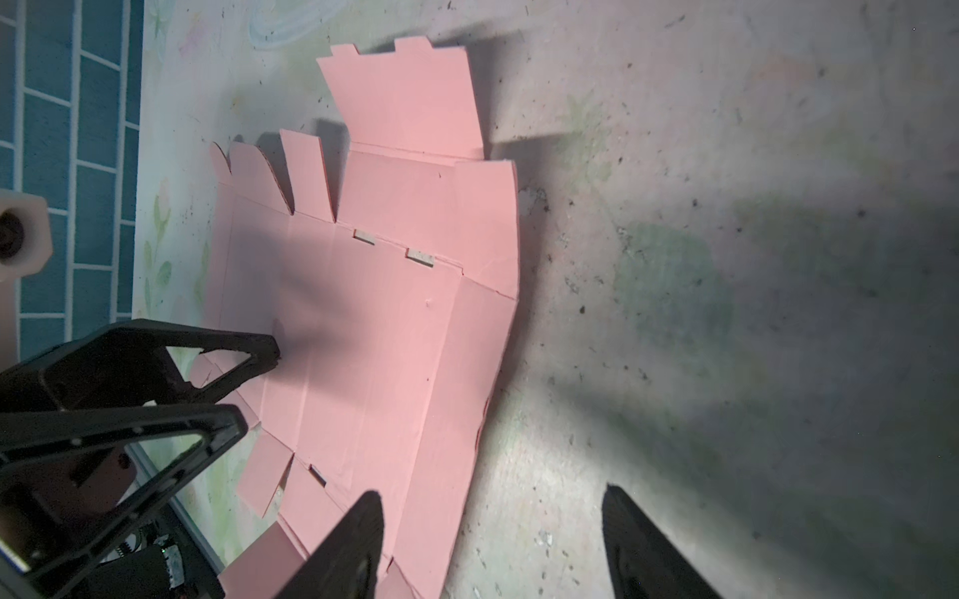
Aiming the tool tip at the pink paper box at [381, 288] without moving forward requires 5.6 centimetres to the left and 1.6 centimetres up.
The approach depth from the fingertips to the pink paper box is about 10.9 centimetres.
